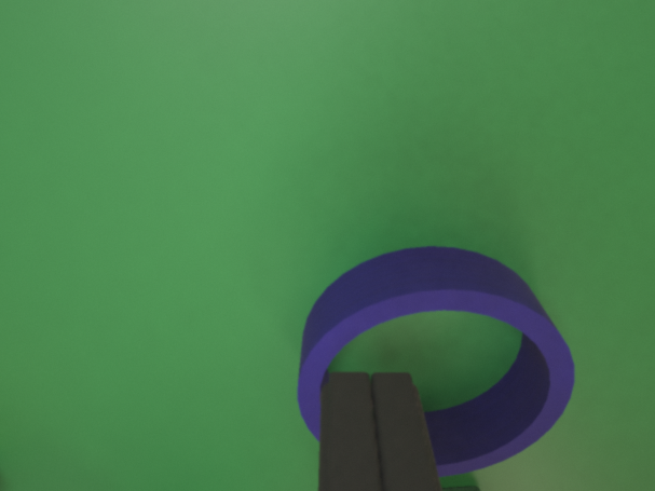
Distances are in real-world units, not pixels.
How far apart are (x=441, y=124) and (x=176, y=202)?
84 millimetres

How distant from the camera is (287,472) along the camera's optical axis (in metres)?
0.21

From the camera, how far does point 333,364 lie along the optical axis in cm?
16.9

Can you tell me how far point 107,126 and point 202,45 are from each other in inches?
1.48

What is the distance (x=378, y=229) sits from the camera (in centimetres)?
13.7

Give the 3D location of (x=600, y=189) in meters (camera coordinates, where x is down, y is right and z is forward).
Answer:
(-0.017, 0.083, 0.129)

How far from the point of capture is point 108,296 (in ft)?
0.50

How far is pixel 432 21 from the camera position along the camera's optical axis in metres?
0.11

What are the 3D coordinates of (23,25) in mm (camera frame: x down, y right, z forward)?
(-57, -79, 109)

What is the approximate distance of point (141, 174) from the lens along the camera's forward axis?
0.424ft

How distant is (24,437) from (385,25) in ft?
0.76

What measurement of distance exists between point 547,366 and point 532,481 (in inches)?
4.30

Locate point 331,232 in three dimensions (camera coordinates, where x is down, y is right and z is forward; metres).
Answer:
(-0.004, 0.001, 0.138)

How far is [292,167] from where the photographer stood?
0.417 ft

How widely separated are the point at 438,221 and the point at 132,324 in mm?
119

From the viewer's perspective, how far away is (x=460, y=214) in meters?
0.13

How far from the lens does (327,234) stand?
0.455ft
